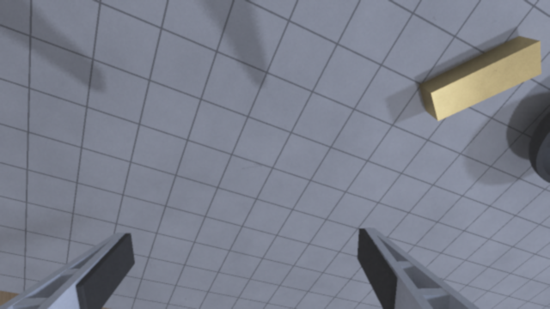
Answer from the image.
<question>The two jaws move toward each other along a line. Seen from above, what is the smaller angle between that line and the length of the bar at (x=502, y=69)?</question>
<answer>about 28 deg</answer>
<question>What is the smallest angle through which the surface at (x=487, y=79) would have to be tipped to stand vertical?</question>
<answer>about 90 deg</answer>
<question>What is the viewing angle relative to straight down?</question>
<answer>about 32 deg</answer>
